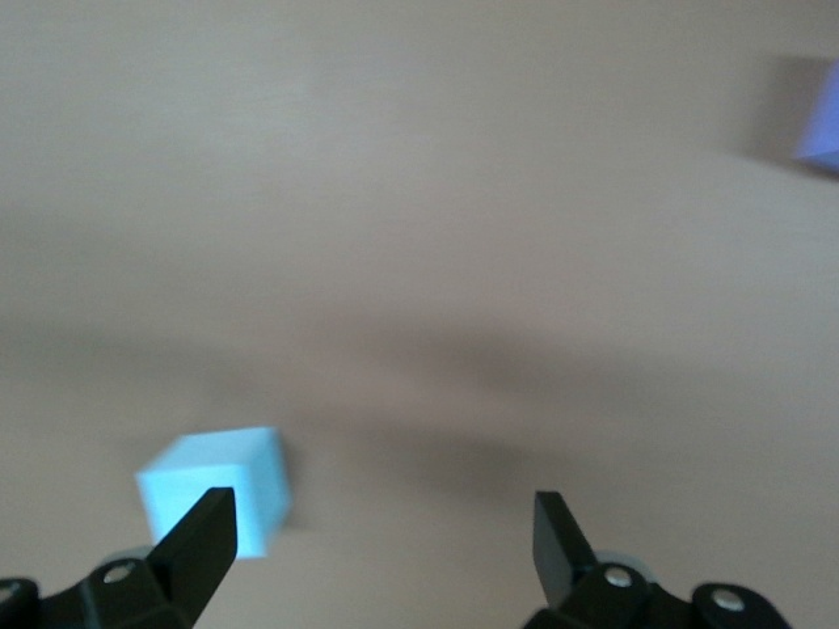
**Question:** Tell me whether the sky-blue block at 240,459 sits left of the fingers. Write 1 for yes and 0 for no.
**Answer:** 1

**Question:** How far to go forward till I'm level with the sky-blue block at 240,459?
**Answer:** About 137 millimetres

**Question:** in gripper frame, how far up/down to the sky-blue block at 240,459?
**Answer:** Down: 42 millimetres

